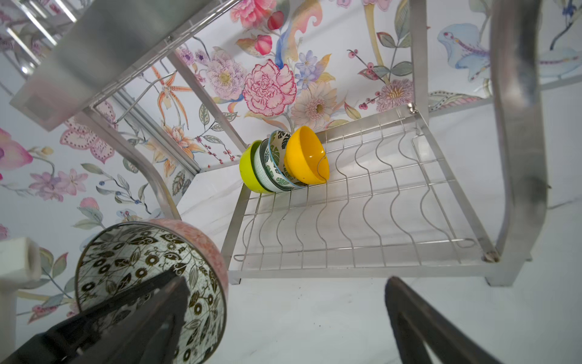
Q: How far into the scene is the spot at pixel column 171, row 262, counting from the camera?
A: Around 7.8 inches.
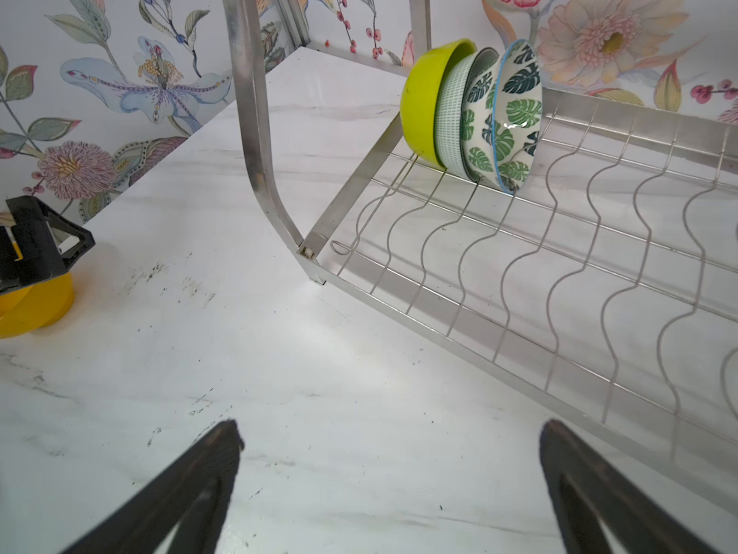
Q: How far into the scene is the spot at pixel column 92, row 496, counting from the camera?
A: Around 11.7 inches.
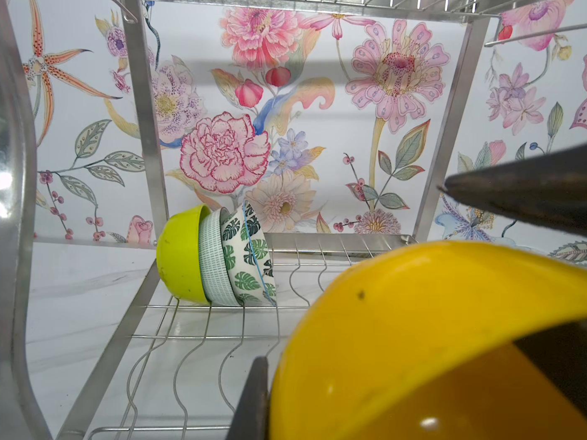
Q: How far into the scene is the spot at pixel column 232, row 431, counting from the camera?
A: Around 2.5 inches.
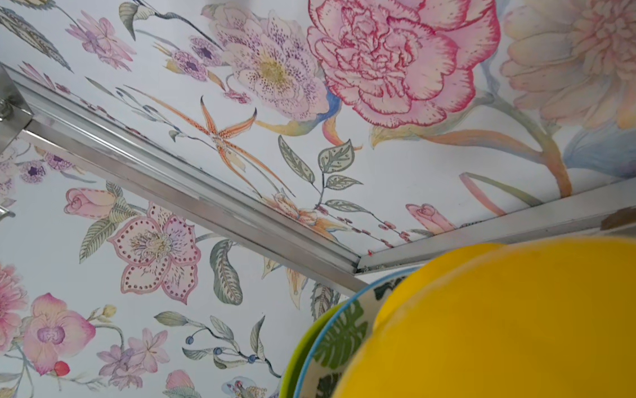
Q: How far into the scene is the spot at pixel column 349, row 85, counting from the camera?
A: Around 12.1 inches.
